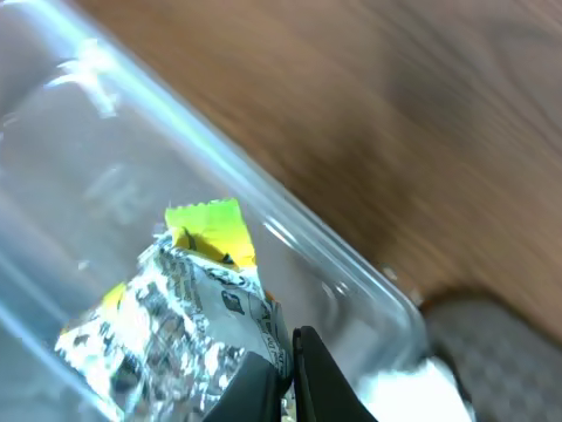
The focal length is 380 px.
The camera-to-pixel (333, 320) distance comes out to 27.8 cm.
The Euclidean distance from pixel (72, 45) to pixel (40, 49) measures 2.4 cm.
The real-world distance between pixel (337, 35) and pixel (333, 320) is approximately 22.8 cm.
